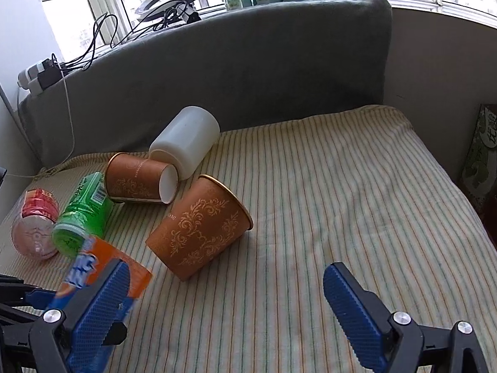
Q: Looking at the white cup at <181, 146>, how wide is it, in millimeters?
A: 68
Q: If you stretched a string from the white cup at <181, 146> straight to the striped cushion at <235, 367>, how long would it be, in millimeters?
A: 260
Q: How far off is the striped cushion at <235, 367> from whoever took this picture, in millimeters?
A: 166
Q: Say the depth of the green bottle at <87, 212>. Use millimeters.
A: 290
